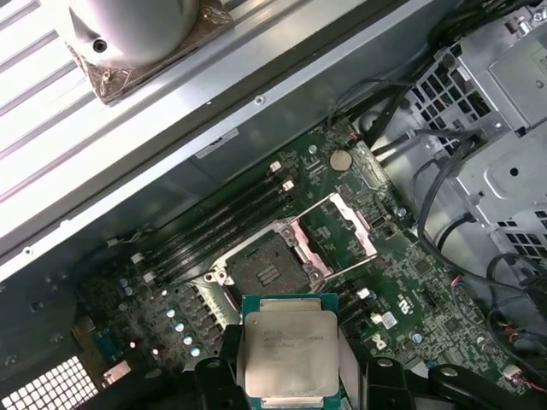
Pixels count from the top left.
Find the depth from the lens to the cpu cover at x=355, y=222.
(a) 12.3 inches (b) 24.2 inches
a
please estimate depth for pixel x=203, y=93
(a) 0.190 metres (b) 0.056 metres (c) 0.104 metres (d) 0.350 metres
d
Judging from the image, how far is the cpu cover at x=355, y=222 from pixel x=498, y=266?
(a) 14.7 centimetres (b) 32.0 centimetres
a
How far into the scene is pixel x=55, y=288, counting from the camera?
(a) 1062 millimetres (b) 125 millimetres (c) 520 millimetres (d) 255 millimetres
d
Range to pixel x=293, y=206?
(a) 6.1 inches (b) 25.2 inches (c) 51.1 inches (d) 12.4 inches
d
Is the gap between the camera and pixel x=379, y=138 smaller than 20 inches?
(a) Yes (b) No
a
